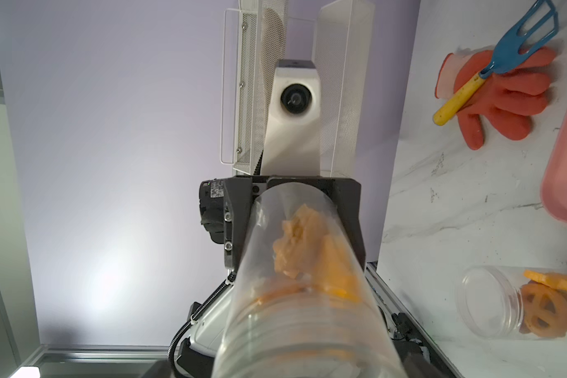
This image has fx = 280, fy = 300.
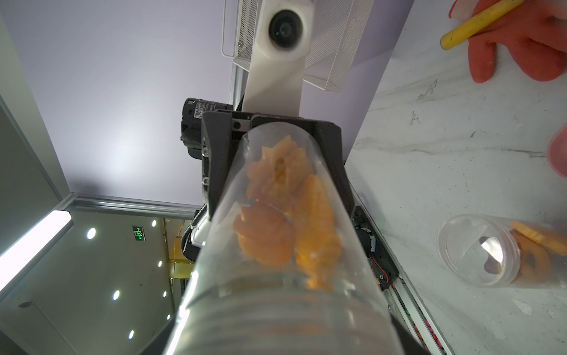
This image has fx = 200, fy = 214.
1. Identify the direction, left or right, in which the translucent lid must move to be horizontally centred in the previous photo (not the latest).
left
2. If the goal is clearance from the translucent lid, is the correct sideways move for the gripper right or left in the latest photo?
left
